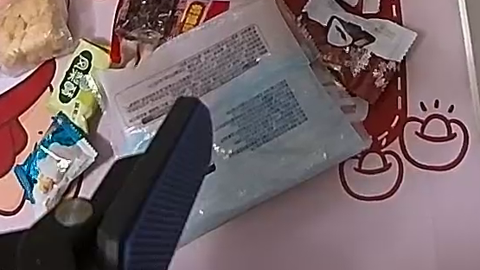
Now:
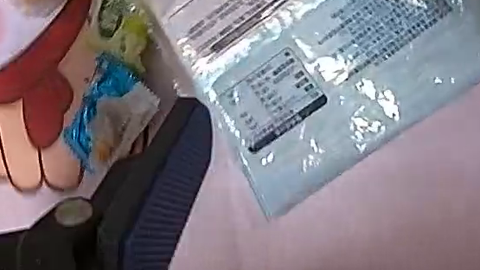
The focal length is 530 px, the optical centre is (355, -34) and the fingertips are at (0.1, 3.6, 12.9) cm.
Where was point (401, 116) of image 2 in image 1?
[264, 188]
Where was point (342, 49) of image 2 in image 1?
[230, 135]
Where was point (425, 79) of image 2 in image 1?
[283, 165]
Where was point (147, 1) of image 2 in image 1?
[100, 81]
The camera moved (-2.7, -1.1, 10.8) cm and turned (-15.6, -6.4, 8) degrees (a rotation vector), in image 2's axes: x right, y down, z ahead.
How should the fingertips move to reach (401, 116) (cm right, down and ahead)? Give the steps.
Match in image 1: (264, 188)
Lens distortion: too large to triangulate
Estimated depth ≈ 22.2 cm
Right of the camera ≈ 2.0 cm
Down from the camera ≈ 6.5 cm
Offset = (right, down, depth) - fingertips = (2.0, 6.5, 22.2) - (0.1, 3.6, 12.9) = (1.9, 2.9, 9.3) cm
Between the fingers? no
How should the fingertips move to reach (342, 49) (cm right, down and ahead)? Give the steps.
Match in image 1: (230, 135)
Lens distortion: too large to triangulate
Estimated depth ≈ 22.6 cm
Right of the camera = (x - centre x) × depth / focal length = (342 - 355) × 22.6 / 530 = -0.6 cm
Down from the camera = (y - centre y) × depth / focal length = (49 - (-34)) × 22.6 / 530 = 3.5 cm
Offset = (right, down, depth) - fingertips = (-0.6, 3.5, 22.6) - (0.1, 3.6, 12.9) = (-0.7, -0.1, 9.7) cm
Between the fingers? no
